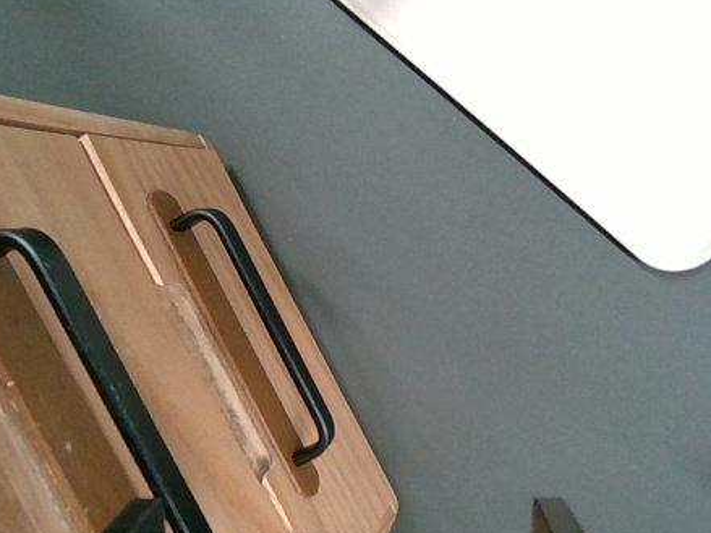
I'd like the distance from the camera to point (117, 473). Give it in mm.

Approx. 254 mm

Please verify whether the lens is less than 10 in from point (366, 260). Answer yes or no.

No

